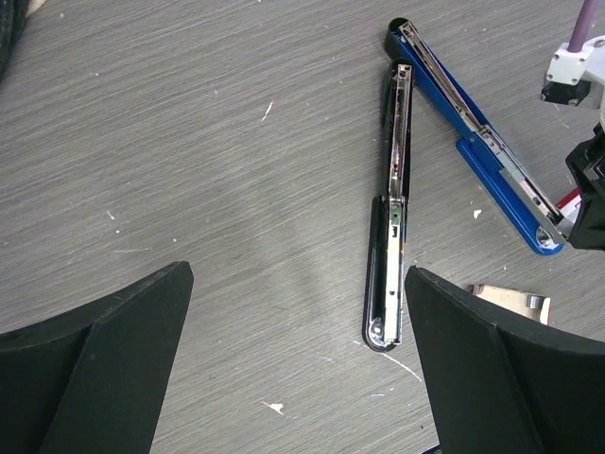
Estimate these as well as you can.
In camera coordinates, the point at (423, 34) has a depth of 399mm.
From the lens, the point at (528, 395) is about 69mm away.
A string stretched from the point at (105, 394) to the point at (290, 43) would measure 384mm.
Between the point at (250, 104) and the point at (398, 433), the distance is 359mm.
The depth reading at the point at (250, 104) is 379mm.
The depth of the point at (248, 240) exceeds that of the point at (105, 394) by 281mm.
